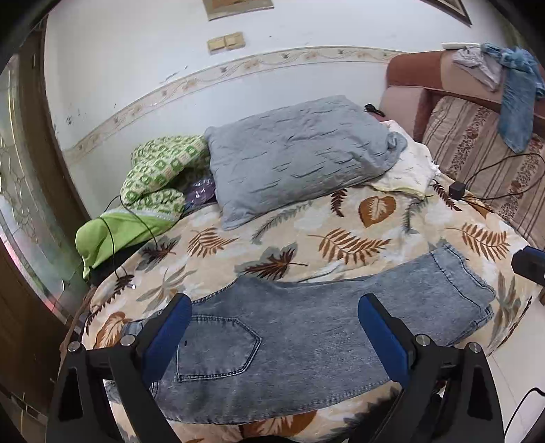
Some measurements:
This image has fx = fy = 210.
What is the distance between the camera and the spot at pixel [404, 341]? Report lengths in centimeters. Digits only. 6.1
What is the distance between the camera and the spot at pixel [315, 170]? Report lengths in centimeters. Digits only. 59.2
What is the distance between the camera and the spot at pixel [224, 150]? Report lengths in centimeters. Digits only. 67.2
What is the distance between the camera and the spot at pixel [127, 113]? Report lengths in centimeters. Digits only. 77.8
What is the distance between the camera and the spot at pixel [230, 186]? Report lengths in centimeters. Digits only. 61.9
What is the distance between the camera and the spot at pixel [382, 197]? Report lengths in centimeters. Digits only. 57.3
